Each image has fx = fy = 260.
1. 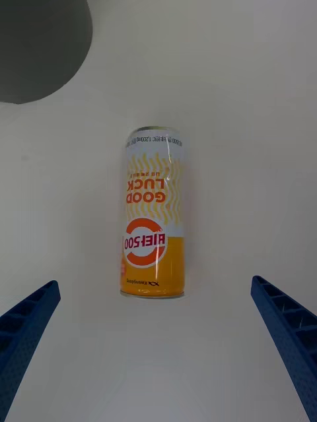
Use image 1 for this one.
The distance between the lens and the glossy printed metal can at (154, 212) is 194 mm.
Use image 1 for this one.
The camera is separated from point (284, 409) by 201 mm.
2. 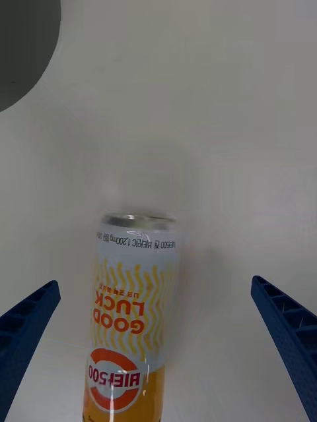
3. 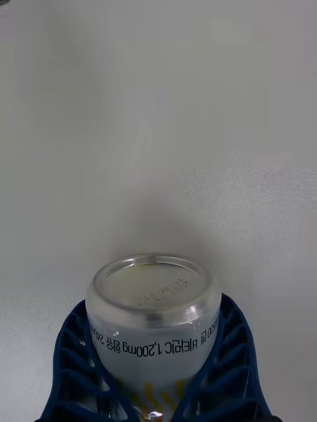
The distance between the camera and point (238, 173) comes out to 122 mm.
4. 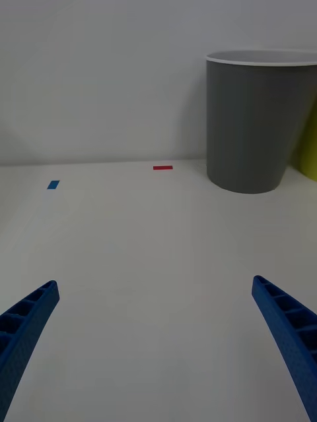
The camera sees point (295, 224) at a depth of 429 mm.
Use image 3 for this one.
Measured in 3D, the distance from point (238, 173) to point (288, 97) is 40 mm.
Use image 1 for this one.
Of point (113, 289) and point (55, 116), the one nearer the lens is point (113, 289).
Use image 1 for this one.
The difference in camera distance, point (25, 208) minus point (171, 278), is 70 mm.
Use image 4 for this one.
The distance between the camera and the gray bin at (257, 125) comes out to 420 mm.
